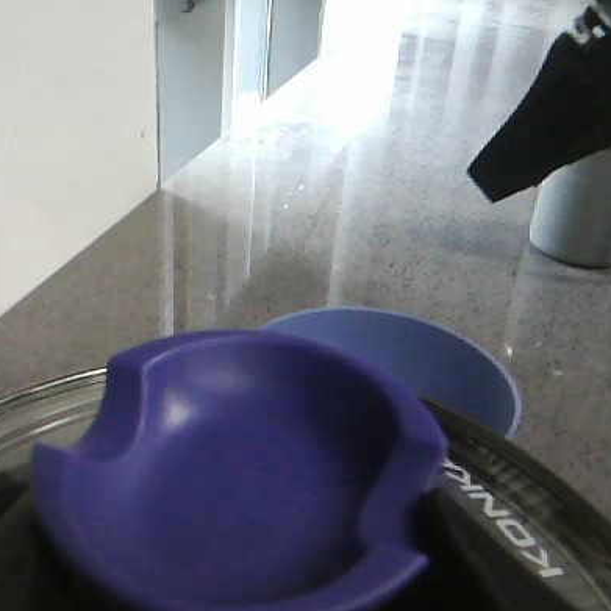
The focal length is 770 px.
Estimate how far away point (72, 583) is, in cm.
11.2
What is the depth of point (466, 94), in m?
1.13
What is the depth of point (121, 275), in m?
0.61
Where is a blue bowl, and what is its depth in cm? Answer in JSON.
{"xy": [247, 475], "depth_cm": 12.4}
